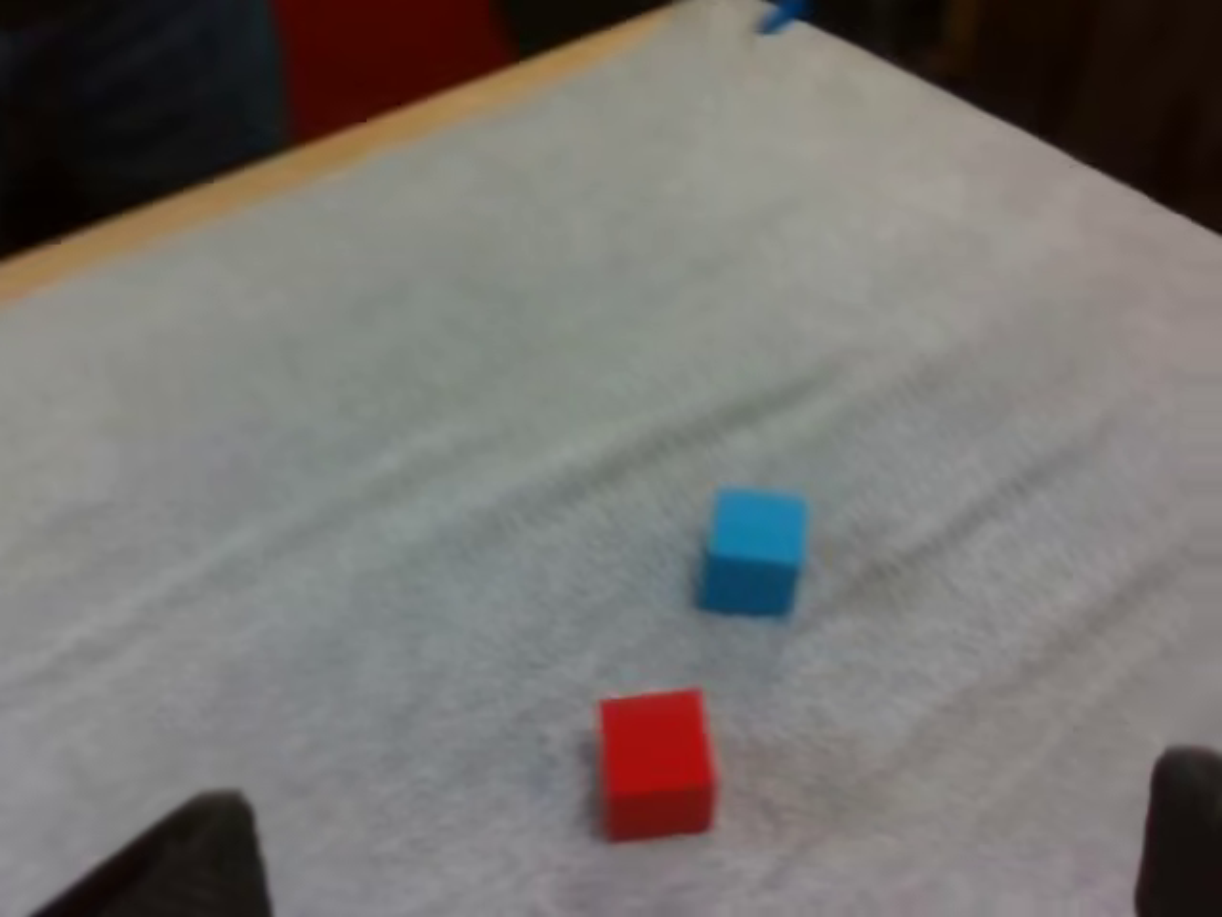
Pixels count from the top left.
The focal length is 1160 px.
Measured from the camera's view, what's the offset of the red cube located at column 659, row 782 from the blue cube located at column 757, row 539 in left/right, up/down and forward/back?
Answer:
left: 4.0 centimetres; down: 7.8 centimetres; back: 7.0 centimetres
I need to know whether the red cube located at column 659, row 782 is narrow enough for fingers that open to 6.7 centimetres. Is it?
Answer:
yes
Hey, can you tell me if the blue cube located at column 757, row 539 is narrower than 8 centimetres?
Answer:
yes
